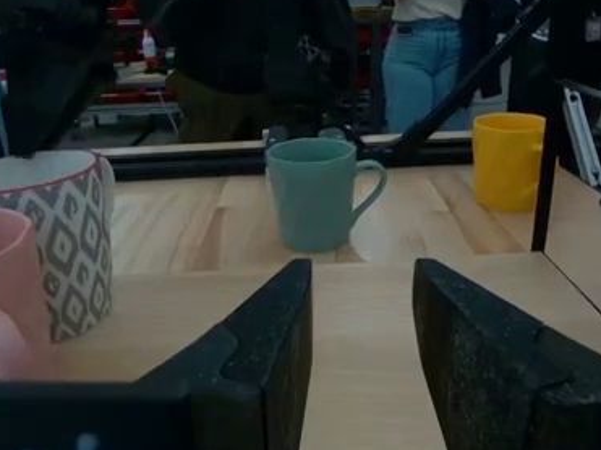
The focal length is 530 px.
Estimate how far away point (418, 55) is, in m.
1.786
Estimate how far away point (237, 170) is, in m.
0.828
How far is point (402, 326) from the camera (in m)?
0.329
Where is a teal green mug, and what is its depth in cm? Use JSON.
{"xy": [315, 167], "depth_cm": 48.6}
